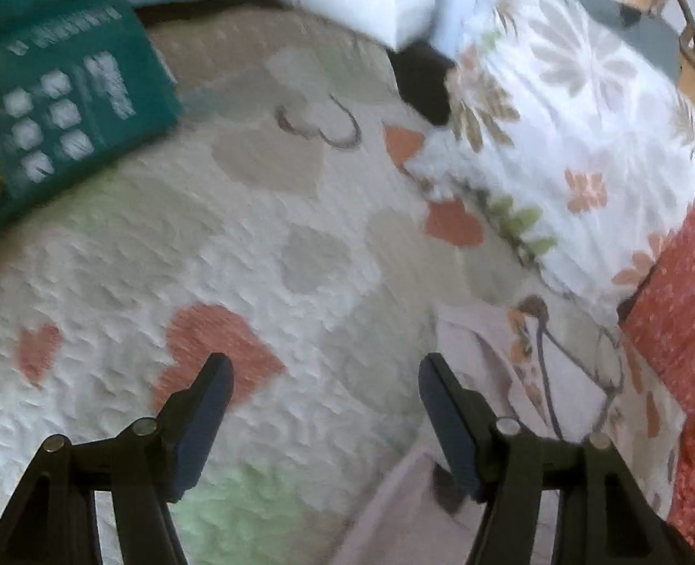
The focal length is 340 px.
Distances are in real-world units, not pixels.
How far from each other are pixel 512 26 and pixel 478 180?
0.24 m

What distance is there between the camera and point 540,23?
30.5 centimetres

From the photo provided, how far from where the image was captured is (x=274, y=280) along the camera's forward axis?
0.860 ft

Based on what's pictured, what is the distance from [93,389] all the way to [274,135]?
29.8cm

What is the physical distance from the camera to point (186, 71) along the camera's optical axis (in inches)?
11.69

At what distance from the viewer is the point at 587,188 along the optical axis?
35.4 cm

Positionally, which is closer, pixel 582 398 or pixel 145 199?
pixel 145 199

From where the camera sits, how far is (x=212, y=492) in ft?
0.55

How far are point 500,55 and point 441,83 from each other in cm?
13.0

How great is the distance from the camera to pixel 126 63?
0.21 meters

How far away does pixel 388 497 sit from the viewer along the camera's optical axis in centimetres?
19.3

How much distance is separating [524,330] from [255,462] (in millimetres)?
321

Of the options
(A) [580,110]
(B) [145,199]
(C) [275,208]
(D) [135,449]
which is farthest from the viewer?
(A) [580,110]

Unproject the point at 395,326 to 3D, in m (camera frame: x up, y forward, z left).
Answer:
(-0.039, 0.294, -0.042)

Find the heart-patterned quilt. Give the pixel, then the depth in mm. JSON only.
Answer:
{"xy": [232, 242], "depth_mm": 259}

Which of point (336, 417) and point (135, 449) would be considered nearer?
point (135, 449)

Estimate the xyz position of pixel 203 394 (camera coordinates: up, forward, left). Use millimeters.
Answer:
(-33, 88, 41)

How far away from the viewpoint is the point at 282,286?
0.26 metres
